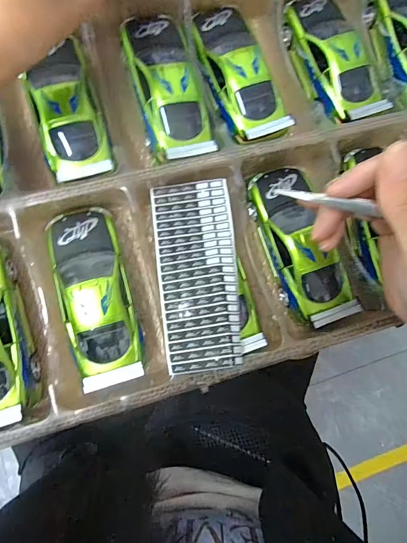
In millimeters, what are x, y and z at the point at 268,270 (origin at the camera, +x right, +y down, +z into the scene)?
(56, -1, 292)

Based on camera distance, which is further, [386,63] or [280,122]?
[386,63]

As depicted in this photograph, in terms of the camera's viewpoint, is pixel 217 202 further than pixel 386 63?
No

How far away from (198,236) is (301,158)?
4.29 inches

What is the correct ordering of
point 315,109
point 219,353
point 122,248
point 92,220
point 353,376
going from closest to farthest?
point 219,353 → point 92,220 → point 122,248 → point 315,109 → point 353,376

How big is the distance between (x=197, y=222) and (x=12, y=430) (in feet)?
0.615

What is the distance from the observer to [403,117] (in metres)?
0.276

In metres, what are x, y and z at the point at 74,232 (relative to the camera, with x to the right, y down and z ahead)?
(-0.095, -0.029, 0.244)

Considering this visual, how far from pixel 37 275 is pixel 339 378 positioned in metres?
1.015

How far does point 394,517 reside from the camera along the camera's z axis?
0.971 meters

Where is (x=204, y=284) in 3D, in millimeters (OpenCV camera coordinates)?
(0, 9, 240)

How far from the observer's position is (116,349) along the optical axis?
251mm

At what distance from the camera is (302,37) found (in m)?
0.286

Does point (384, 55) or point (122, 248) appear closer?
point (122, 248)

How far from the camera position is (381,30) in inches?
12.03

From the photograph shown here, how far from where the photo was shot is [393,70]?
0.996ft

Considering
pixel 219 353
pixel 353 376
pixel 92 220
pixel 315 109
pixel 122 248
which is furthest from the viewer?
pixel 353 376

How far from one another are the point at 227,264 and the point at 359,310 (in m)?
0.108

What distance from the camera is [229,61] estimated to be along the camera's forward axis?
25.9 cm

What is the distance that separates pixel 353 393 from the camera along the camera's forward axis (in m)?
1.054

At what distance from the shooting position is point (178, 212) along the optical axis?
258 millimetres

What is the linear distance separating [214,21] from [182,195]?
6.09 inches

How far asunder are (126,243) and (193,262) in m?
0.068
